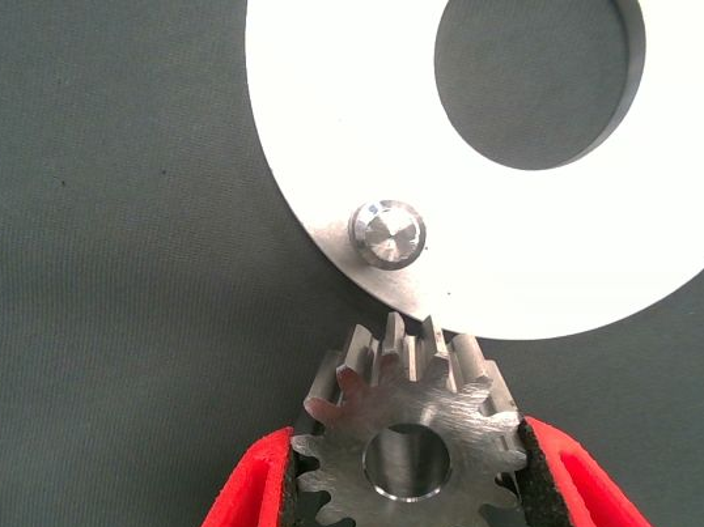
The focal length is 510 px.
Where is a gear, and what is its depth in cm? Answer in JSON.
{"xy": [411, 471], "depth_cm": 9.5}
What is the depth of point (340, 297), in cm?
14.0
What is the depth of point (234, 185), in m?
0.136
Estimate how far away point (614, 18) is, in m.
0.127
